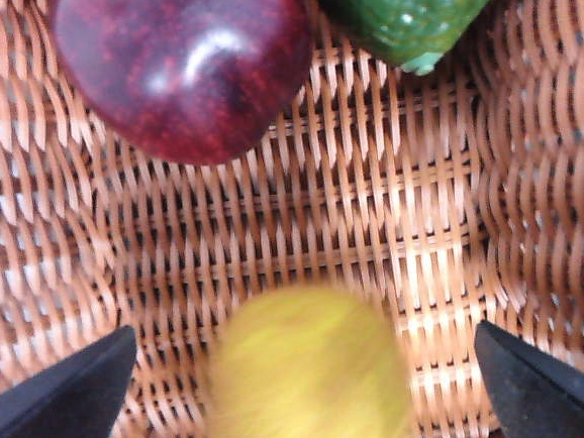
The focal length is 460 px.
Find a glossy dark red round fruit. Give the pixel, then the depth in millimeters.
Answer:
(180,65), 101 millimeters

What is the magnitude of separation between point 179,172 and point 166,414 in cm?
9.0

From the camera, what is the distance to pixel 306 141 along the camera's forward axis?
15.7 cm

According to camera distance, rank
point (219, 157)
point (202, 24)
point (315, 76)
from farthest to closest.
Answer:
point (315, 76), point (219, 157), point (202, 24)

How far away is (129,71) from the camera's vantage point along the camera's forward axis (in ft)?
0.334

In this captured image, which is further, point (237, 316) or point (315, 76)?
point (315, 76)

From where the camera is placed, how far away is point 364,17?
11.4 centimetres

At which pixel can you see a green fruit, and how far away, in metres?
(407, 17), 0.109 metres

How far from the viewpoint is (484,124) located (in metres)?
0.144

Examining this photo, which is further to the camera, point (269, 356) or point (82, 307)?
point (82, 307)

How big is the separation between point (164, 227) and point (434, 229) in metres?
0.094

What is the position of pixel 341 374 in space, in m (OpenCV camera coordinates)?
(0.012, 0.039, 0.112)

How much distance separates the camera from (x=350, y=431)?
11.3cm

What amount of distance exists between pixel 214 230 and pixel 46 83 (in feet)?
0.235

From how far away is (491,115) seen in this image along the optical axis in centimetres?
14.0

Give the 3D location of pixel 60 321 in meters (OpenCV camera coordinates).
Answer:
(-0.074, 0.033, 0.150)

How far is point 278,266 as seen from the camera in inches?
6.36

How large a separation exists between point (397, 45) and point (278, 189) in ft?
0.205

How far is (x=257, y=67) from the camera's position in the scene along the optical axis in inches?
4.16
